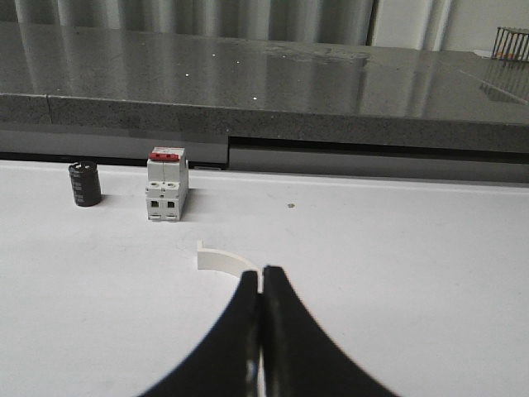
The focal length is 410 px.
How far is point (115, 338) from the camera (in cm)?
31.9
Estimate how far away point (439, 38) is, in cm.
113.1
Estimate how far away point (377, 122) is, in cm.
55.0
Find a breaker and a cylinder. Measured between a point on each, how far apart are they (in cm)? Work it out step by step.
Breaker: pixel (168, 171), depth: about 45.0 cm
Cylinder: pixel (83, 175), depth: about 46.2 cm
Gap across the image: about 9.7 cm
Depth gap = 46.2 - 45.0 = 1.2 cm
Straight-line distance = sqrt(gap across the image^2 + depth gap^2) = sqrt(9.7^2 + 1.2^2) = 9.8 cm
